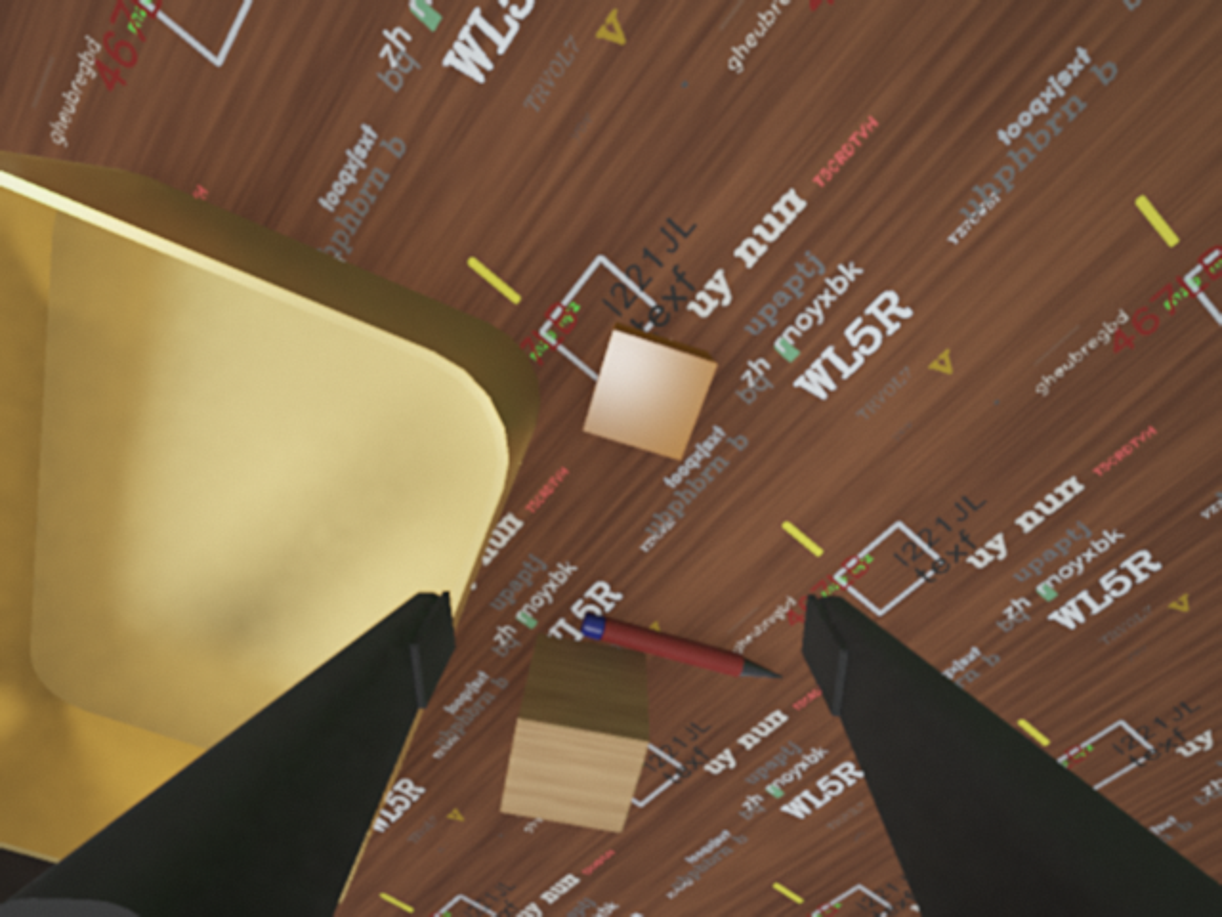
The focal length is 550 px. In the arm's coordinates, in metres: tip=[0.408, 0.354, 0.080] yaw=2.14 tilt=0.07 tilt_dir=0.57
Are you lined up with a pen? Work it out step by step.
Pen: at (671, 646)
Going straight down, the gripper lands at: (627, 442)
Offset right in the picture ≈ 0.019 m
Offset up in the picture ≈ -0.088 m
Picture right, in the arm's axes = (cos(yaw), sin(yaw)) = (cos(2.14), sin(2.14)) = (-0.539, 0.842)
Picture up, in the arm's axes = (-sin(yaw), cos(yaw)) = (-0.842, -0.539)
Move = offset right × picture right + offset up × picture up = 0.019 × (-0.539, 0.842) + (-0.088) × (-0.842, -0.539) = (0.064, 0.063) m
New position = tip + move = (0.408, 0.354) + (0.064, 0.063) = (0.472, 0.417) m
Distance to move = √(0.064² + 0.063²) = 0.090 m
Lined up (within 0.02 m)? 0.090 ≥ 0.02, so no
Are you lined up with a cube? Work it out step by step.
Cube: at (579, 734)
Going straight down, the gripper lands at: (627, 442)
Offset right in the picture ≈ -0.017 m
Offset up in the picture ≈ -0.095 m
Picture right, in the arm's axes = (cos(yaw), sin(yaw)) = (cos(2.14), sin(2.14)) = (-0.539, 0.842)
Picture up, in the arm's axes = (-sin(yaw), cos(yaw)) = (-0.842, -0.539)
Move = offset right × picture right + offset up × picture up = -0.017 × (-0.539, 0.842) + (-0.095) × (-0.842, -0.539) = (0.089, 0.037) m
New position = tip + move = (0.408, 0.354) + (0.089, 0.037) = (0.497, 0.391) m
Distance to move = √(0.089² + 0.037²) = 0.096 m
Lined up (within 0.02 m)? 0.096 ≥ 0.02, so no
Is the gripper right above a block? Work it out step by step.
Block: at (650, 390)
Going straight down, the gripper lands at: (627, 442)
Offset right in the picture ≈ 0.007 m
Offset up in the picture ≈ 0.026 m
Picture right, in the arm's axes = (cos(yaw), sin(yaw)) = (cos(2.14), sin(2.14)) = (-0.539, 0.842)
Picture up, in the arm's axes = (-sin(yaw), cos(yaw)) = (-0.842, -0.539)
Move = offset right × picture right + offset up × picture up = 0.007 × (-0.539, 0.842) + 0.026 × (-0.842, -0.539) = (-0.026, -0.008) m
New position = tip + move = (0.408, 0.354) + (-0.026, -0.008) = (0.382, 0.346) m
Distance to move = √((-0.026)² + (-0.008)²) = 0.027 m
Lined up (within 0.02 m)? 0.027 ≥ 0.02, so no
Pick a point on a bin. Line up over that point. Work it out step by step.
Bin: at (210, 478)
Going straight down, the gripper lands at: (627, 442)
Offset right in the picture ≈ -0.166 m
Offset up in the picture ≈ -0.015 m
Picture right, in the arm's axes = (cos(yaw), sin(yaw)) = (cos(2.14), sin(2.14)) = (-0.539, 0.842)
Picture up, in the arm's axes = (-sin(yaw), cos(yaw)) = (-0.842, -0.539)
Move = offset right × picture right + offset up × picture up = -0.166 × (-0.539, 0.842) + (-0.015) × (-0.842, -0.539) = (0.102, -0.132) m
New position = tip + move = (0.408, 0.354) + (0.102, -0.132) = (0.510, 0.222) m
Distance to move = √(0.102² + (-0.132)²) = 0.167 m
Lined up already (within 0.02 m)? 0.167 ≥ 0.02, so no
